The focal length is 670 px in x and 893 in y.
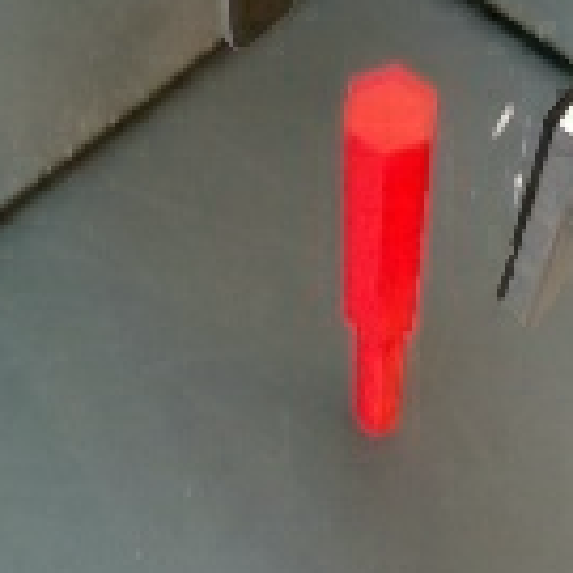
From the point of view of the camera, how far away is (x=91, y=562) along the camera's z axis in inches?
8.28

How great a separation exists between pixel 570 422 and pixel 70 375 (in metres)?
0.174

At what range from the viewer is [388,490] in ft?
0.699

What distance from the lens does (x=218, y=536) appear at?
21.1 centimetres

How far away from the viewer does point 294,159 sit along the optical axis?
28.5 cm

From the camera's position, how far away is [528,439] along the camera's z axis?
0.217 metres

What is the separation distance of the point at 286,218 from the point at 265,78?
0.067 metres

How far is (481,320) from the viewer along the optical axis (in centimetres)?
24.0

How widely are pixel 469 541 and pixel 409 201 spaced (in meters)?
0.095

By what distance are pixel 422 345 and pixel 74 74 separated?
0.550 ft

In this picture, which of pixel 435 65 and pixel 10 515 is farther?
pixel 435 65

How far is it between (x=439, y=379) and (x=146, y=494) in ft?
0.336

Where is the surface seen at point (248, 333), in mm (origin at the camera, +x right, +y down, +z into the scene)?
(-13, 13, 245)

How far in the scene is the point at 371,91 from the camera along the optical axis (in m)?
0.151

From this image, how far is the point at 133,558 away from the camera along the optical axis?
0.210 m

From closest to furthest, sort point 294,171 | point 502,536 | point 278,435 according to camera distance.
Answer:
point 502,536 → point 278,435 → point 294,171

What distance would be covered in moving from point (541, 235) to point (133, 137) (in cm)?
21.7

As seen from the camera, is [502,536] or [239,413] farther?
[239,413]

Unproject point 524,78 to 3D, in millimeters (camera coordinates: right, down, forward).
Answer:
(111, -73, 299)

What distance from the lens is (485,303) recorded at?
9.60 inches

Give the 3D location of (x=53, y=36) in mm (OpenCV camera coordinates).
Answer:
(-96, -78, 280)

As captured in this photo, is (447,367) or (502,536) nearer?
(502,536)

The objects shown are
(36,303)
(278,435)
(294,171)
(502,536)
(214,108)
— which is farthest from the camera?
(214,108)
